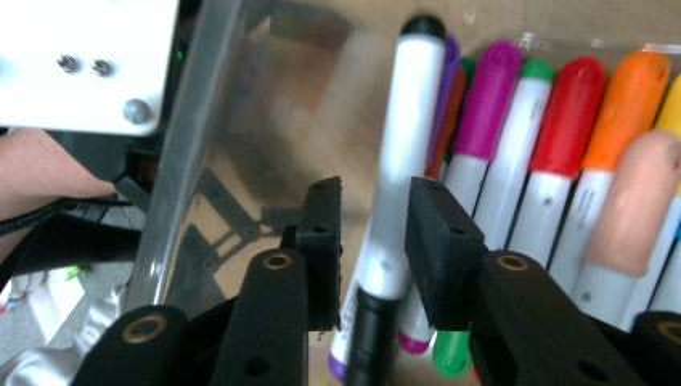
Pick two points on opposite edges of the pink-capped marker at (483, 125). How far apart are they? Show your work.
True size ~ 1.6 cm
Edge pixels: (461, 118), (500, 131)
Size in the image = sqrt((500 - 461)**2 + (131 - 118)**2) = 41 px
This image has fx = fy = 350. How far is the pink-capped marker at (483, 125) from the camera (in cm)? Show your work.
Depth = focal length * true size / size in the image = 350 * 1.6 / 41 = 13.7 cm
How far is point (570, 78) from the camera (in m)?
0.13
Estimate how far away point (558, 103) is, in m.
0.13
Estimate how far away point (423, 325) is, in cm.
14.7
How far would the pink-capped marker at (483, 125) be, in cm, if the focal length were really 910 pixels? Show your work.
Depth = focal length * true size / size in the image = 910 * 1.6 / 41 = 35.5 cm
